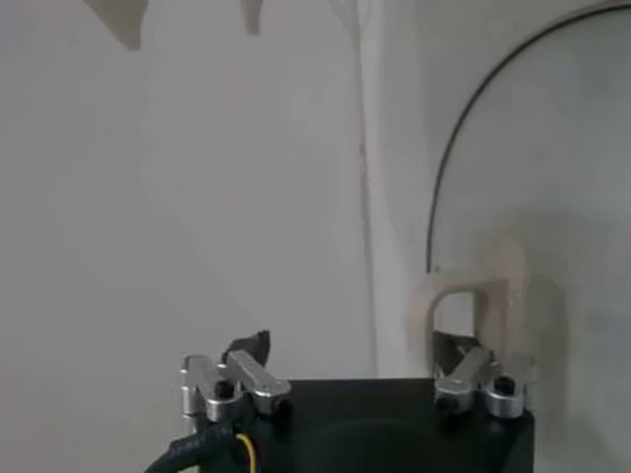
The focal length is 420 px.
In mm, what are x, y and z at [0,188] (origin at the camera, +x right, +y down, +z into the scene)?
(-339, -52, 462)

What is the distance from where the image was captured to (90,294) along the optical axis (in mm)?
485

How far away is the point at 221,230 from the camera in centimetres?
50.3

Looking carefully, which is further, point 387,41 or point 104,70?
point 104,70

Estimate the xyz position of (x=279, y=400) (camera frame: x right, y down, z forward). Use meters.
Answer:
(-0.013, 0.061, 0.156)

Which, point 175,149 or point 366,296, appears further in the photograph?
point 366,296

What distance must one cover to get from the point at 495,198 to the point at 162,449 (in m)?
0.48

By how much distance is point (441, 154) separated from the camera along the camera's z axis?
30.2cm

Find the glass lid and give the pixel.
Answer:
(608, 194)

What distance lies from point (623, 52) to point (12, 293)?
0.57m

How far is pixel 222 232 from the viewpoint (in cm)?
50.4

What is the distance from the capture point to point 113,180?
0.48 metres

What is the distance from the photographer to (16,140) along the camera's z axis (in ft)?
1.51

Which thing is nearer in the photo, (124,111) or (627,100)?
(627,100)

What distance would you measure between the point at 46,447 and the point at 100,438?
5.8 cm

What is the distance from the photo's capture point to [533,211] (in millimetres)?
206

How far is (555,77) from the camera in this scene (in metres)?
0.18

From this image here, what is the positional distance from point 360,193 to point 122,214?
0.910 feet
